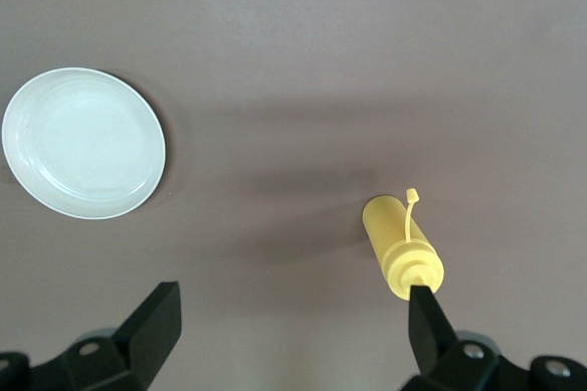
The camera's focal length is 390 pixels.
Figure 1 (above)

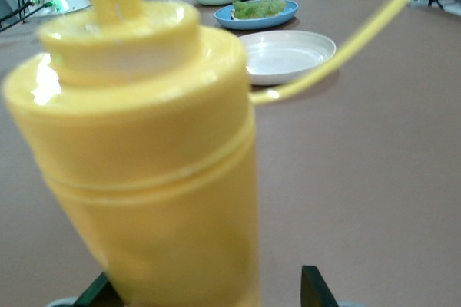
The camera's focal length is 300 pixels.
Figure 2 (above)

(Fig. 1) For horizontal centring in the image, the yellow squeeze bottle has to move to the left.
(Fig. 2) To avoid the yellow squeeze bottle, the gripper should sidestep right.
